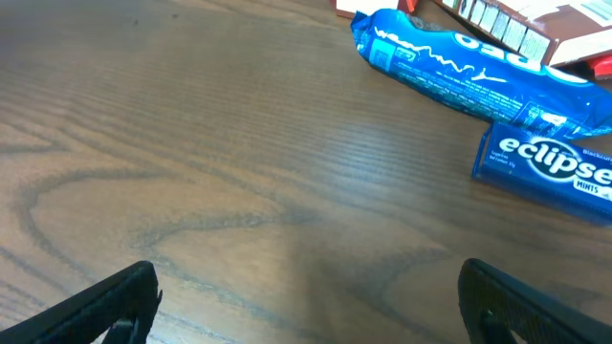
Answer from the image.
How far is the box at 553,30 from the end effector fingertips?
That's about 231mm.
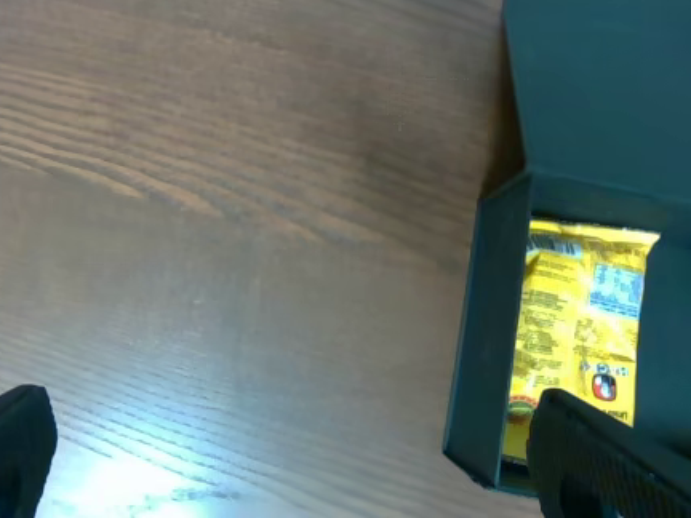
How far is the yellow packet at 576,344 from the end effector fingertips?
That's about 304mm.
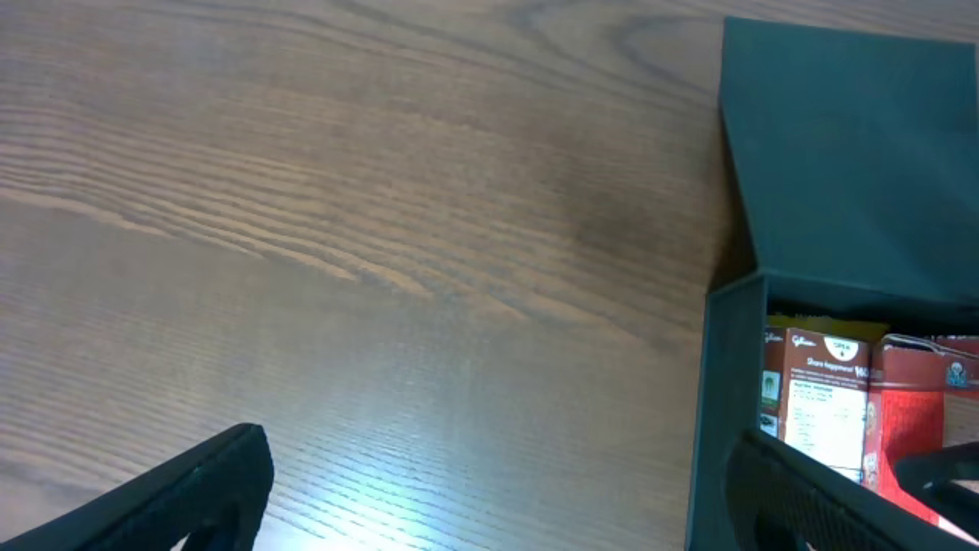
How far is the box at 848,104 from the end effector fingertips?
That's about 445mm.
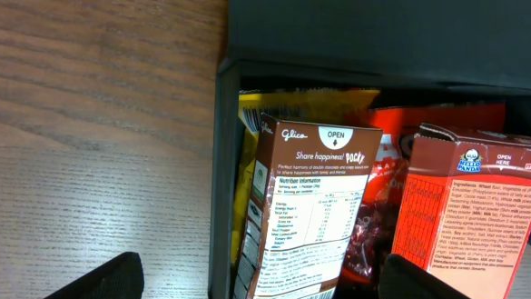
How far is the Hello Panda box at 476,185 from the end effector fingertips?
That's about 146mm.
